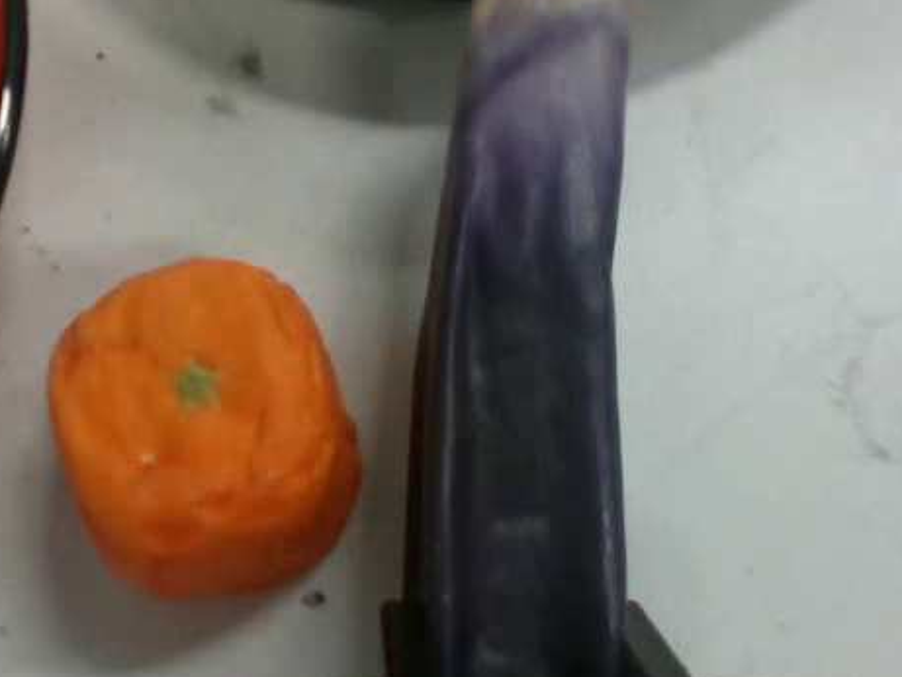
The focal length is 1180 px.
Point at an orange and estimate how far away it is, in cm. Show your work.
Location: (204, 454)
Edges: (69, 481), (339, 386)
Apparent size = √((339 - 69)² + (481 - 386)²) = 286 px
Physical size ≈ 4.9 cm
Distance = focal length × physical size / apparent size = 1180 × 4.9 / 286 = 20.2 cm
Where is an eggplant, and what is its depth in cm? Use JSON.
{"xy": [527, 435], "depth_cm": 17.7}
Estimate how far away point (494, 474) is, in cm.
17.6
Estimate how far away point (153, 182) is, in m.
0.26
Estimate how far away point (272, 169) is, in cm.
25.8
